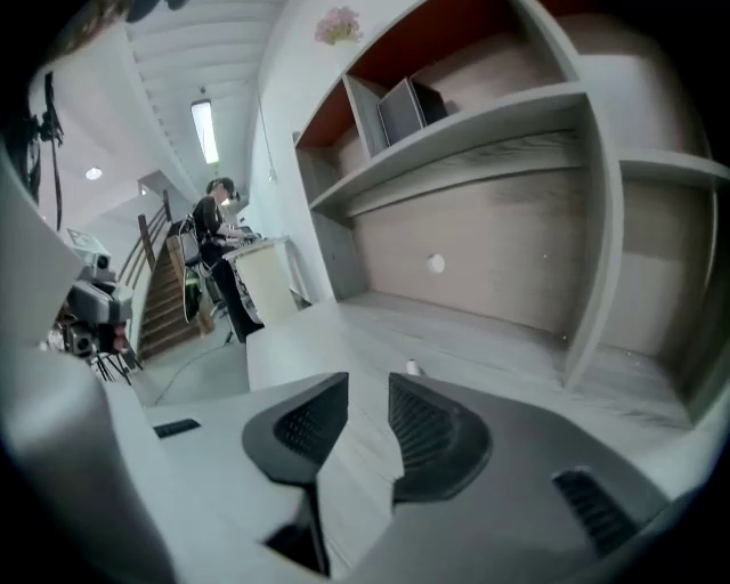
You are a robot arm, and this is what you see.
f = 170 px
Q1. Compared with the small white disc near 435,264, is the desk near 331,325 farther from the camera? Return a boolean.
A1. True

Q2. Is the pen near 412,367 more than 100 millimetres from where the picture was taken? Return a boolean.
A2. True

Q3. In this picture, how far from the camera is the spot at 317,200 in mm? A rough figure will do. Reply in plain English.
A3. 435 millimetres.

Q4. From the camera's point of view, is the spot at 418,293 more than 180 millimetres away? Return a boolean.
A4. True

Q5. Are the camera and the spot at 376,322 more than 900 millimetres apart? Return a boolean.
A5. False

